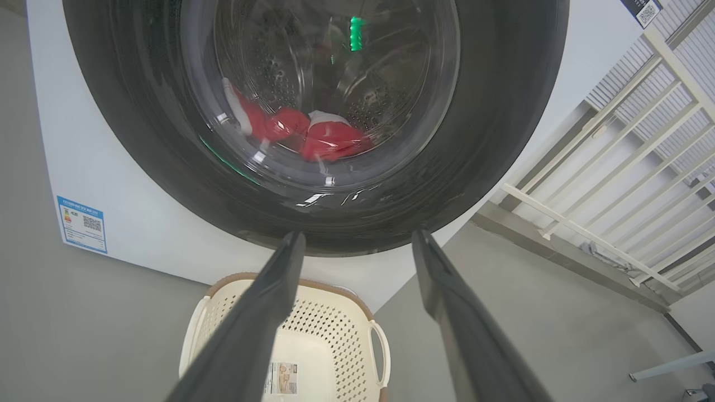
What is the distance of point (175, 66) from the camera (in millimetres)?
300

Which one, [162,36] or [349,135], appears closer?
[162,36]

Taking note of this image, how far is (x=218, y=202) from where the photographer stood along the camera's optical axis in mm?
363

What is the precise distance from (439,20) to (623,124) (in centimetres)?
129.0

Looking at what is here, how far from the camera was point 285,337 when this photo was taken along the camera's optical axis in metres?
0.53

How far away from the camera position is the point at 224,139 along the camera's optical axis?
0.36m

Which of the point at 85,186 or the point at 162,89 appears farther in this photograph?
the point at 85,186

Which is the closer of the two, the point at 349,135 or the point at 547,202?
the point at 349,135

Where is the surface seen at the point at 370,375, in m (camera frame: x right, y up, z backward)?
(0.026, -0.297, -0.450)

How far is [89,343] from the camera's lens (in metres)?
0.40

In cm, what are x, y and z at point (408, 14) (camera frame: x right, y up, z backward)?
(6.4, 22.0, -32.0)

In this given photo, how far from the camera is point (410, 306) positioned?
0.76 meters

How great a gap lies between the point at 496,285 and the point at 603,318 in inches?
26.03

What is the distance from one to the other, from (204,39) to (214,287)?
0.35 metres

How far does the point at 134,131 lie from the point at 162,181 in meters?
0.07

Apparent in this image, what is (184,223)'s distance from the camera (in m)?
0.44

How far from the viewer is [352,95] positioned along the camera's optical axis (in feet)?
1.41

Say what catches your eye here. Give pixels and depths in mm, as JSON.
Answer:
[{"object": "white railing", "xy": [586, 234], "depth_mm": 1356}, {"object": "perforated steel drum", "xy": [268, 73], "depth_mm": 401}]
